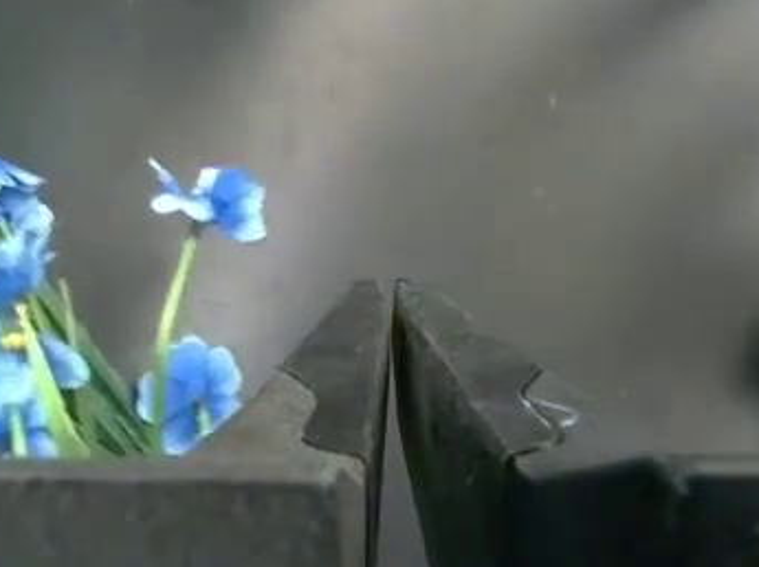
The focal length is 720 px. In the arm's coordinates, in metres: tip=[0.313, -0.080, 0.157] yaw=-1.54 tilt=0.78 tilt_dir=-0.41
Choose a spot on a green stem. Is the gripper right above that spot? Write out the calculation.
Green stem: pixel (159, 409)
Going straight down, the gripper lands at: (188, 376)
Offset right in the image ≈ -0.009 m
Offset up in the image ≈ -0.011 m
Image right, in the arm's axes = (cos(yaw), sin(yaw)) = (cos(-1.54), sin(-1.54)) = (0.031, -1.000)
Image up, in the arm's axes = (-sin(yaw), cos(yaw)) = (1.000, 0.031)
Move = offset right * image right + offset up * image up = -0.009 * (0.031, -1.000) + (-0.011) * (1.000, 0.031) = (-0.011, 0.009) m
Goal = tip + move = (0.313, -0.080) + (-0.011, 0.009) = (0.302, -0.071) m
Length of the move = sqrt((-0.011)^2 + 0.009^2) = 0.014 m
Lined up (within 0.02 m)? 0.014 < 0.02, so yes
